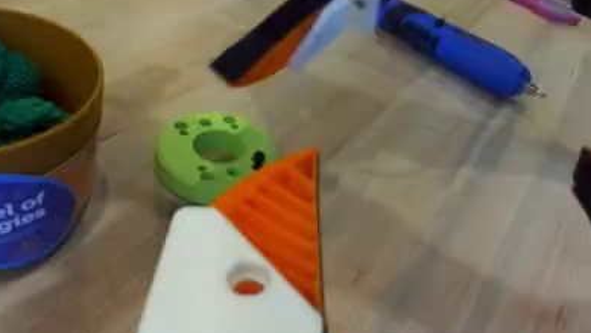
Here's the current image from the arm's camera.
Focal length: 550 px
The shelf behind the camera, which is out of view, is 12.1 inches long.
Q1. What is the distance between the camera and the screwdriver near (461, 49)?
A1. I'd say 0.587 m.

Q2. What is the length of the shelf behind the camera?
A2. 12.1 inches

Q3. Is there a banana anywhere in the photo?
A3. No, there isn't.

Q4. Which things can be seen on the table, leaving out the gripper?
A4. There is a light-green ring-shaped piece, a blue pen-like tool with a metal tip, a tub of dark-green bumpy items with a blue label, and part of a pink object.

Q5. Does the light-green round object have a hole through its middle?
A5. Yes, it has a round hole in its centre.

